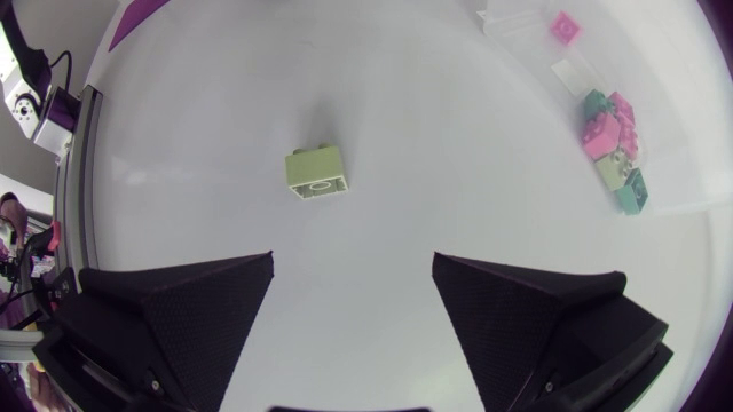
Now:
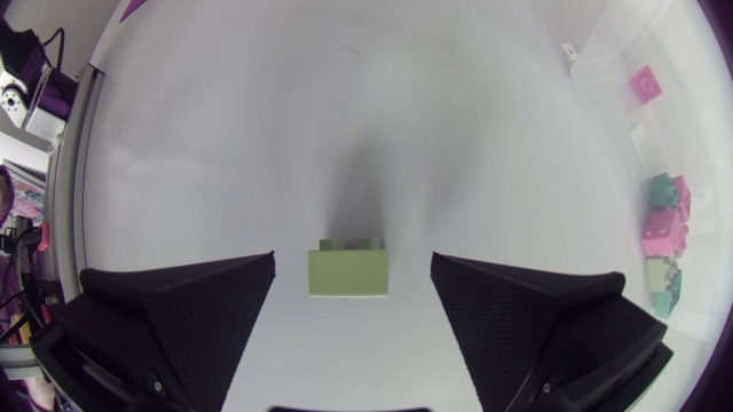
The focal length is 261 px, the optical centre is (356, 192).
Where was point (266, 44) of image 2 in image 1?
[244, 48]
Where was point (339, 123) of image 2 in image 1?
[302, 89]
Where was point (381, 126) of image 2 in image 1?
[332, 87]
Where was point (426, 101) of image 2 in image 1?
[362, 66]
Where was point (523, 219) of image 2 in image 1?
[451, 132]
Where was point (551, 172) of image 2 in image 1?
[470, 98]
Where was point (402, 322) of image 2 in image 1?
[366, 220]
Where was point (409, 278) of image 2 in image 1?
[365, 184]
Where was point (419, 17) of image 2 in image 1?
[355, 13]
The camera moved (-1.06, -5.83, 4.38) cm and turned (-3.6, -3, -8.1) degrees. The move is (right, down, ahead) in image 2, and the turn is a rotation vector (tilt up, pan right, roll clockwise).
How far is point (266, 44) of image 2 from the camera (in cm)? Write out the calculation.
Match in image 1: (244, 48)
Lens distortion: too large to triangulate
Depth by eye ~ 16.4 cm
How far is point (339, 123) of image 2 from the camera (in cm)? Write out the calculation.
Match in image 1: (302, 89)
Lens distortion: too large to triangulate
Depth by eye ~ 14.4 cm
